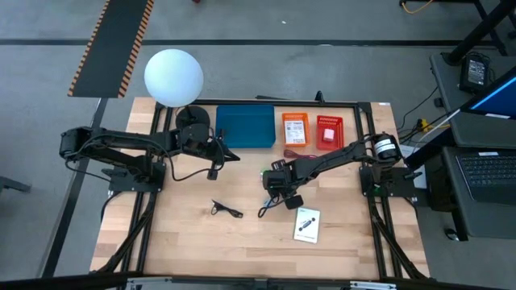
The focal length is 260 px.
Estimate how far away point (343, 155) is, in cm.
71.5
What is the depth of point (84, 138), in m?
0.729
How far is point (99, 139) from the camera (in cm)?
69.0
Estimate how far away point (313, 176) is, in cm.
79.3
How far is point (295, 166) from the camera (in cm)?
80.6
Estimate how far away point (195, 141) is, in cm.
76.5
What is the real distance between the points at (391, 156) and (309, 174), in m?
0.229
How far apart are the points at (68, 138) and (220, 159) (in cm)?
43.2
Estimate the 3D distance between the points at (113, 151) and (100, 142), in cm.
13.8
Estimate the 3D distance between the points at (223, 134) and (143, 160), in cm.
30.4
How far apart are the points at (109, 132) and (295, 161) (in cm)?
54.9
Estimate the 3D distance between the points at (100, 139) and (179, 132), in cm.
21.7
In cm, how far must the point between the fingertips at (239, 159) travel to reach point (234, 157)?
2.3
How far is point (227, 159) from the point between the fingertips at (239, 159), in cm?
5.2
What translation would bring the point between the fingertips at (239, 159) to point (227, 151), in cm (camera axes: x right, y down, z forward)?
-3.9, -3.2, -3.5
